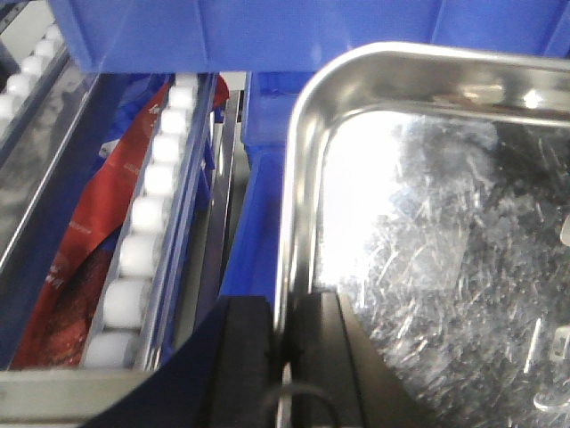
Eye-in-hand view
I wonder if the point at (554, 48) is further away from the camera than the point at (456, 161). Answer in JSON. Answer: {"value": true}
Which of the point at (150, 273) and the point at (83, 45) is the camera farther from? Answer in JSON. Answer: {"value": "point at (83, 45)"}
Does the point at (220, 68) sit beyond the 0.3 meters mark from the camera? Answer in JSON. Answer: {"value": true}
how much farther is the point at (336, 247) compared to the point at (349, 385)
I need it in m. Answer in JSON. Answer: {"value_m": 0.075}
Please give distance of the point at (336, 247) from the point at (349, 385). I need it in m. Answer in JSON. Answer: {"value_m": 0.077}
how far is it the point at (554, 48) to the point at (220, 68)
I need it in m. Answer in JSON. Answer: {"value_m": 0.287}
